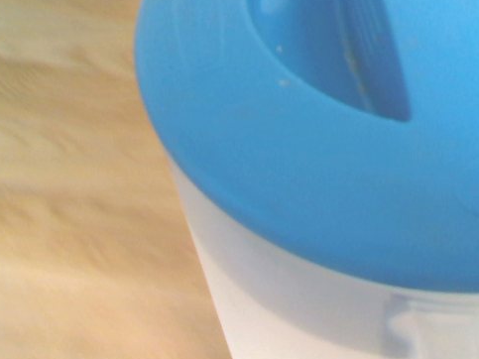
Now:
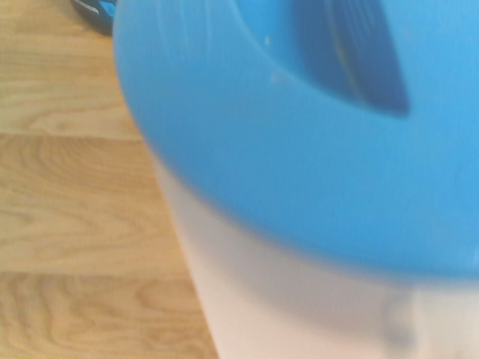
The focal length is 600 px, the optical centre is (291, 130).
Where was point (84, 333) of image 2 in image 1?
[7, 236]
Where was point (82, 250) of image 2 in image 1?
[15, 164]
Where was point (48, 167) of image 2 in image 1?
out of view
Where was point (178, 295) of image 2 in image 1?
[93, 212]
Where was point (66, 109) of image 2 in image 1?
[19, 32]
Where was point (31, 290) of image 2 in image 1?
out of view
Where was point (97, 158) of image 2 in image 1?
[40, 81]
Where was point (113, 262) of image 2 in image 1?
[41, 178]
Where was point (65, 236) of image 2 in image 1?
[2, 150]
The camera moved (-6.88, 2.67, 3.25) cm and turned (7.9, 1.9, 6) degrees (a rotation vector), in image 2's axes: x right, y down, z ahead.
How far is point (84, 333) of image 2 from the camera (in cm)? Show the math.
Match in image 1: (7, 236)
Lens distortion: small
Corrected for the turn = (7, 236) rotated by (-7.9, -1.9, -6) degrees = (-12, 359)
Disparity in x = -12 - 84 = -96 px
Pixels from centre = -12 - 291 = -303 px
Depth = (focal length × move right - pixels from centre × move ahead) / disparity = (600 × (-6.88) - (-303) × 3.25) / (-96) = (-4128 - (-984.75)) / (-96) = -3143.25 / (-96) = 32.7 cm
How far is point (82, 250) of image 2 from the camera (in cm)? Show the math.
Match in image 1: (15, 164)
Lens distortion: small
Corrected for the turn = (15, 164) rotated by (-7.9, -1.9, -6) degrees = (-6, 280)
Disparity in x = -6 - 82 = -88 px
Pixels from centre = -6 - 291 = -297 px
Depth = (focal length × move right - pixels from centre × move ahead) / disparity = (600 × (-6.88) - (-297) × 3.25) / (-88) = (-4128 - (-965.25)) / (-88) = -3162.75 / (-88) = 35.9 cm
